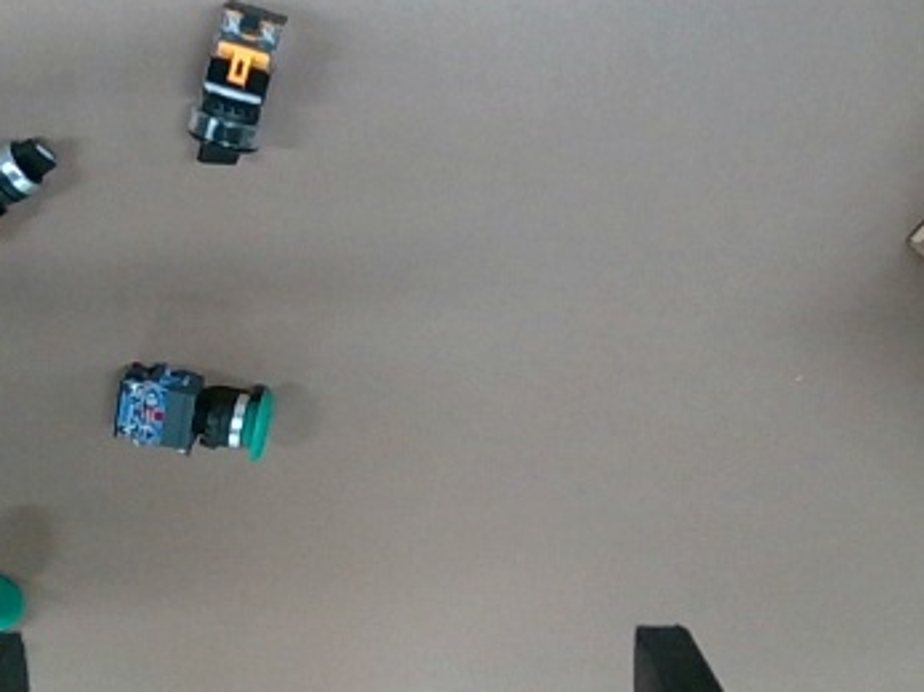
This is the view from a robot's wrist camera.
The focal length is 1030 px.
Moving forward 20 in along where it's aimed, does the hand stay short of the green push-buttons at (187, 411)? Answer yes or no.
No
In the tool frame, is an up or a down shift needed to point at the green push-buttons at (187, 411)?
Down
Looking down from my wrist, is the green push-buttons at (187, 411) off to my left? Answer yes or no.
Yes
